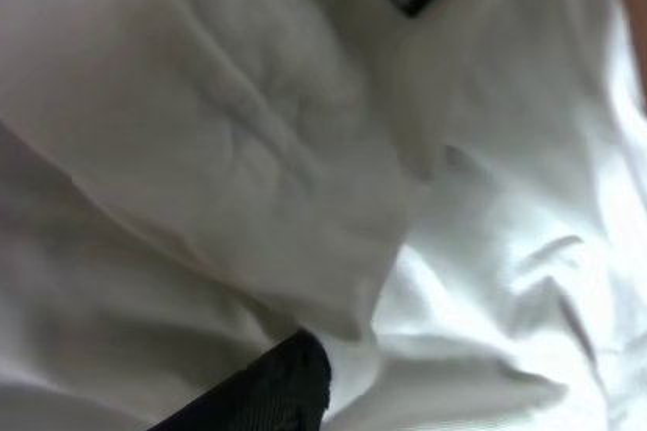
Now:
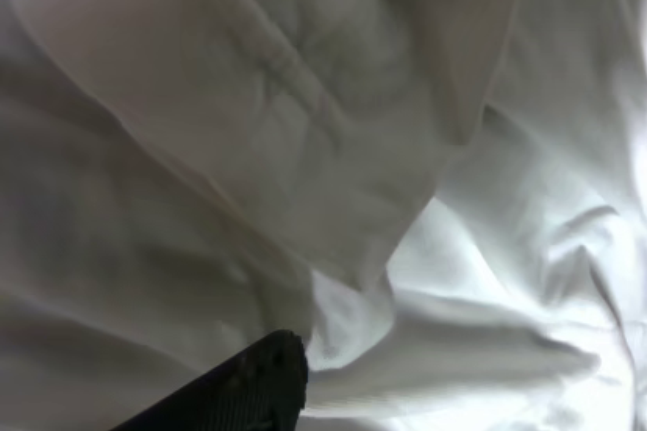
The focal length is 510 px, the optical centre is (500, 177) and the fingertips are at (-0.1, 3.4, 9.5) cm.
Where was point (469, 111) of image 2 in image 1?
[430, 149]
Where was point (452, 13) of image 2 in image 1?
[405, 54]
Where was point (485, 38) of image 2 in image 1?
[437, 80]
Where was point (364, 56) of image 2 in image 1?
[327, 95]
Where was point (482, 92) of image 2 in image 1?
[439, 132]
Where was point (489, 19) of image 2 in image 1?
[441, 61]
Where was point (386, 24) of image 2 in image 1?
[344, 65]
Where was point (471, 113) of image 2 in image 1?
[431, 150]
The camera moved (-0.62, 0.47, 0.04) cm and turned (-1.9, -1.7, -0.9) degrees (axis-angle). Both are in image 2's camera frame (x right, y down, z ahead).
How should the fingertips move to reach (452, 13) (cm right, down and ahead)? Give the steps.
Same point in image 1: (405, 54)
Lens distortion: small
With the camera's turn undone = (405, 54) rotated by (1.9, 1.7, 0.9) degrees = (422, 35)
Disparity in x = 422 - 452 = -30 px
Pixels from centre = 422 - 500 = -78 px
Depth = (focal length × move right - pixels from centre × move ahead) / disparity = (510 × (-0.62) - (-78) × 0.04) / (-30) = (-316.2 - (-3.12)) / (-30) = -313.08 / (-30) = 10.4 cm
Right of the camera = (x - centre x) × depth / focal length = (452 - 500) × 10.4 / 510 = -1.0 cm
Down from the camera = (y - centre y) × depth / focal length = (13 - 177) × 10.4 / 510 = -3.3 cm
From the fingertips = (right, down, depth) - fingertips = (-1.0, -3.3, 10.4) - (-0.1, 3.4, 9.5) = (-0.9, -6.7, 0.9) cm
Is that point where the fingertips would close? no
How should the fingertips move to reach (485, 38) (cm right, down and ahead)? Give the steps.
Same point in image 1: (437, 80)
Lens distortion: small
With the camera's turn undone = (437, 80) rotated by (1.9, 1.7, 0.9) degrees = (454, 62)
Disparity in x = 454 - 485 = -31 px
Pixels from centre = 454 - 500 = -46 px
Depth = (focal length × move right - pixels from centre × move ahead) / disparity = (510 × (-0.62) - (-46) × 0.04) / (-31) = (-316.2 - (-1.84)) / (-31) = -314.36 / (-31) = 10.1 cm
Right of the camera = (x - centre x) × depth / focal length = (485 - 500) × 10.1 / 510 = -0.3 cm
Down from the camera = (y - centre y) × depth / focal length = (38 - 177) × 10.1 / 510 = -2.8 cm
From the fingertips = (right, down, depth) - fingertips = (-0.3, -2.8, 10.1) - (-0.1, 3.4, 9.5) = (-0.2, -6.2, 0.6) cm
Is that point where the fingertips would close? no
